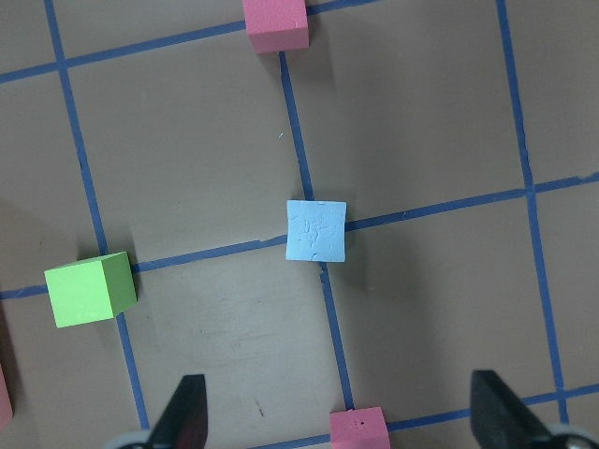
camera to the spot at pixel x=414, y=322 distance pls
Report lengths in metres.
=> 0.491
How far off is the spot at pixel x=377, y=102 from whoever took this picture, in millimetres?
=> 473
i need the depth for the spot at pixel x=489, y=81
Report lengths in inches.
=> 18.4
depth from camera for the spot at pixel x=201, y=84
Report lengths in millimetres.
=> 476
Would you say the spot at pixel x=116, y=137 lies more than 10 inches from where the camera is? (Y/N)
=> Y
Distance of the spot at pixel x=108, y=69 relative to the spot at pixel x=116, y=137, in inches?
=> 2.9
